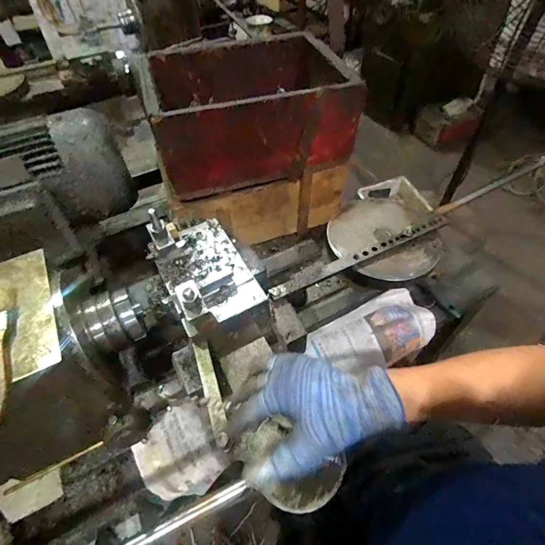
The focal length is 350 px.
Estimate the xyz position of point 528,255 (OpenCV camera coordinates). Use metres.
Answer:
(1.274, -0.087, 1.725)

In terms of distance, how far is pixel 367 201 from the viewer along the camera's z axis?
65.8 centimetres

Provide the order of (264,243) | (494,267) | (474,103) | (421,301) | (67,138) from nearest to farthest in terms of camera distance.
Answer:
(67,138), (421,301), (264,243), (494,267), (474,103)

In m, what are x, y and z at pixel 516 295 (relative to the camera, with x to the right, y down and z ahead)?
(1.103, 0.105, 1.570)

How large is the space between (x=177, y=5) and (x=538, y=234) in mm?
1996

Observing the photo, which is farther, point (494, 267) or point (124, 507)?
point (494, 267)

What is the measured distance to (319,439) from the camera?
0.889 feet

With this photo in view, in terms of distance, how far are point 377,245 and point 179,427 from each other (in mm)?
423

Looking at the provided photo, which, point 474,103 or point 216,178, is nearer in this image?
point 216,178

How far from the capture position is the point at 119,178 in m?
0.626

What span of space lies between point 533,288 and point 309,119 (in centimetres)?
152.7

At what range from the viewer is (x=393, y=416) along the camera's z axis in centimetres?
28.3

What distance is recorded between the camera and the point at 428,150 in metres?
2.228

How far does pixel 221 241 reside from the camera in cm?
52.9

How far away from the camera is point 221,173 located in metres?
0.602

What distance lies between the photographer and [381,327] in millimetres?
617

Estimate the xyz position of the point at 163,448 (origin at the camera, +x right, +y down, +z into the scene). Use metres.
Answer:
(-0.164, 0.265, 0.523)

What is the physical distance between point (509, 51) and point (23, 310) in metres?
2.885

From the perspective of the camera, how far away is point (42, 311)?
0.344m

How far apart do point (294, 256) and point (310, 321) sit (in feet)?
0.420

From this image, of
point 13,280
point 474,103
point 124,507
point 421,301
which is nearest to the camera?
point 13,280

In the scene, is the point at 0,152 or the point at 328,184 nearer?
the point at 0,152

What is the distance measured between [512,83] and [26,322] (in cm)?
284.1
